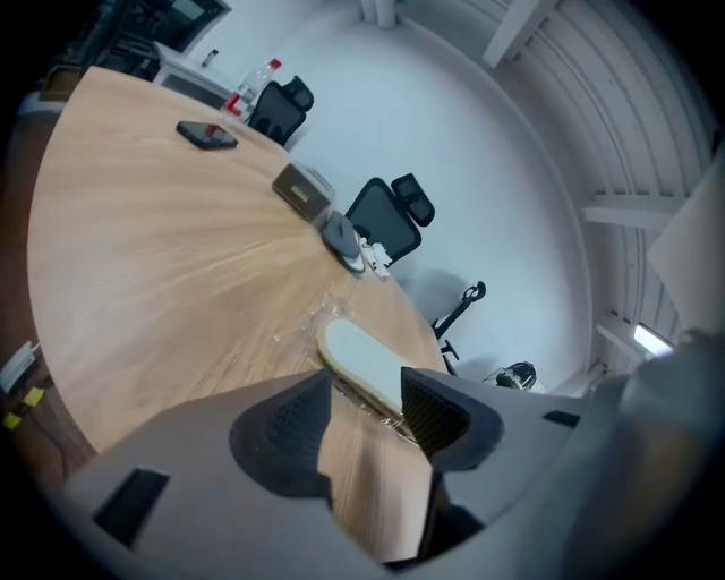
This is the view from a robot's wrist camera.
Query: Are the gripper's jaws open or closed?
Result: The gripper's jaws are open.
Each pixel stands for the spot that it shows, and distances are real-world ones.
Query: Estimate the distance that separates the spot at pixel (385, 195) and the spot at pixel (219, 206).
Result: Approximately 93 cm.
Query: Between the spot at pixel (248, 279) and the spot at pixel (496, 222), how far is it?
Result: Approximately 185 cm.
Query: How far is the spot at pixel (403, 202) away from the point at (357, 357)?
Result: Approximately 102 cm.
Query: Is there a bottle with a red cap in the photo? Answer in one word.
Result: Yes
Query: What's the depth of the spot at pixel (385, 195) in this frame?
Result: Approximately 92 cm.
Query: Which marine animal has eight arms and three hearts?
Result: The octopus
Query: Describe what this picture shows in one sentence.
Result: A gripper reaches toward a pale, rounded, flat item on a wooden table, with a box, a bottle and other objects on the table and office chairs behind it.
